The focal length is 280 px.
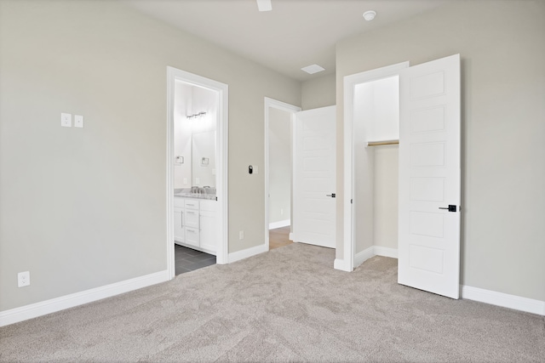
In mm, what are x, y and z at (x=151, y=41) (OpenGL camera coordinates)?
(-1343, 1555, -3051)

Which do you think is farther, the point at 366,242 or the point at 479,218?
the point at 366,242

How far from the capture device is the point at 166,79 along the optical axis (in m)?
3.19

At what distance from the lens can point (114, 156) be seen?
278 cm

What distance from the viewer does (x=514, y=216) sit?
2514 millimetres

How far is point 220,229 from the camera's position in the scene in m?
3.81

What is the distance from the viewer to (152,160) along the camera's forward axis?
10.1ft

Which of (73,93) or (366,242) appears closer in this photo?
(73,93)

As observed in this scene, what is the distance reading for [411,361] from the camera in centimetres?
176

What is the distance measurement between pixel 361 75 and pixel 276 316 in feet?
9.47

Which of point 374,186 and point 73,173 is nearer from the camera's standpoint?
point 73,173

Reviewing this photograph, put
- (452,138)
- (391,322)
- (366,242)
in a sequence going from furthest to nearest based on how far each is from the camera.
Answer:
(366,242), (452,138), (391,322)

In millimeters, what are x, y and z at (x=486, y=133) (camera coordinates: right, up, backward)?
(2053, 465, -2643)

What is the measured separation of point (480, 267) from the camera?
2674 mm

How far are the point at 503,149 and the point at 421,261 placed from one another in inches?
52.0

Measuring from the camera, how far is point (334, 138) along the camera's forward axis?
4.63 m

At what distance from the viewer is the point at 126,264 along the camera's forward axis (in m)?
2.87

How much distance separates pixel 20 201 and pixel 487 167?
4150 millimetres

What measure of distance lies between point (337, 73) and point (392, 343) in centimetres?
307

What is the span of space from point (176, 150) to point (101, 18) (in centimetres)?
307

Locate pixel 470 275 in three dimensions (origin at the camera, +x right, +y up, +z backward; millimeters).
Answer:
(1959, -935, -2729)

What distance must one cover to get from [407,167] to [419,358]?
1.82 m

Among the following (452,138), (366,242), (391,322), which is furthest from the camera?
(366,242)
